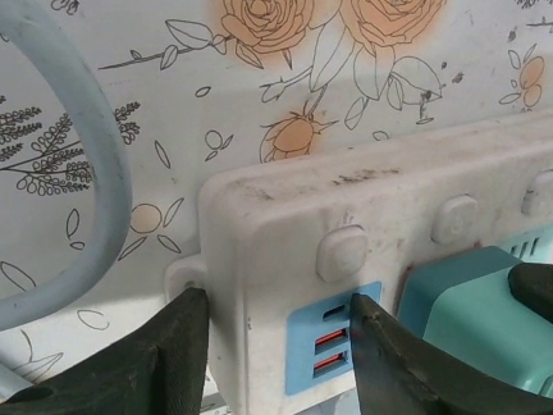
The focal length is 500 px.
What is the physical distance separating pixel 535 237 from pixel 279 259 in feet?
0.36

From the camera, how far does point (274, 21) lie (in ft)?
0.43

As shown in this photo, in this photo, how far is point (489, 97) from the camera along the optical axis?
7.31 inches

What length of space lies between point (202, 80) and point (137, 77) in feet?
0.06

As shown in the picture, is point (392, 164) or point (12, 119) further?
point (392, 164)

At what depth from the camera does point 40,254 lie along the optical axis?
12.6cm

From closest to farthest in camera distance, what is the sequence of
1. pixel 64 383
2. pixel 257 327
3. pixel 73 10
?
1. pixel 64 383
2. pixel 73 10
3. pixel 257 327

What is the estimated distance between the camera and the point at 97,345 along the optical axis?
0.15m

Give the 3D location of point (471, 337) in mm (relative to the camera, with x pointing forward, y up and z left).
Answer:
(132, -35, -52)

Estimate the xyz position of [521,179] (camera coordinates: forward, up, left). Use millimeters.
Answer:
(163, 9, -80)

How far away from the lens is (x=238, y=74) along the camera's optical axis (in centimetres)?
13.4

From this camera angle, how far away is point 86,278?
113mm

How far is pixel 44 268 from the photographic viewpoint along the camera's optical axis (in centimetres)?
12.9

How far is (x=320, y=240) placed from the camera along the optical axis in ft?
0.43

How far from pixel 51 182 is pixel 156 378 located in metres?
0.06

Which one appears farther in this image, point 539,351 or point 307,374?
point 307,374

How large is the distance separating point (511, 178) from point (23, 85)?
5.53 inches

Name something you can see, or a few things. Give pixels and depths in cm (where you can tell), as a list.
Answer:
- plug (483, 314): 13.3 cm
- pale cable (109, 186)
- strip (278, 218): 12.0 cm
